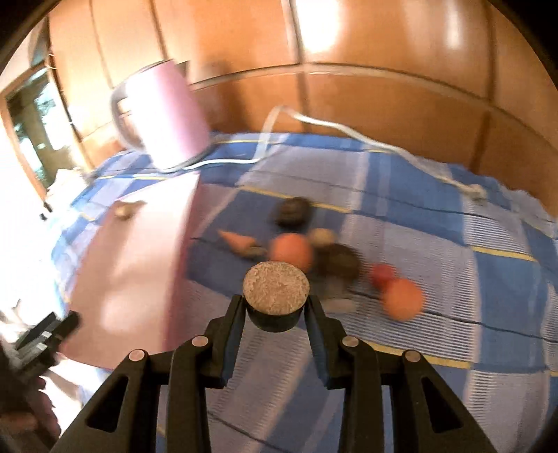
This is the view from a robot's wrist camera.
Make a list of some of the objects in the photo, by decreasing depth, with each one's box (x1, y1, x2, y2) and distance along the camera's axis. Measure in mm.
pink electric kettle: [111, 60, 210, 170]; 334 mm
small brown object: [114, 201, 145, 220]; 308 mm
dark brown round object: [274, 197, 312, 228]; 232 mm
small brown object: [218, 230, 266, 258]; 218 mm
small brown object: [308, 228, 337, 248]; 210 mm
pink box: [61, 173, 200, 369]; 209 mm
small brown object: [269, 233, 313, 272]; 188 mm
dark brown round object: [316, 244, 362, 284]; 188 mm
small red ball: [369, 263, 397, 291]; 175 mm
small brown object: [382, 278, 425, 321]; 145 mm

